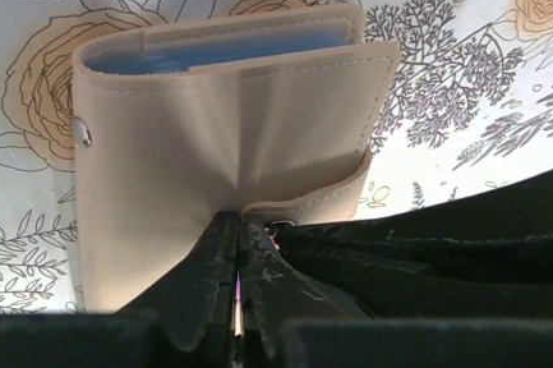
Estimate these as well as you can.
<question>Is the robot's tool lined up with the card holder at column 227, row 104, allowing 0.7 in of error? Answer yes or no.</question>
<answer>no</answer>
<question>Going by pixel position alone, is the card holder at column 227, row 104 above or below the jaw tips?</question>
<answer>above</answer>
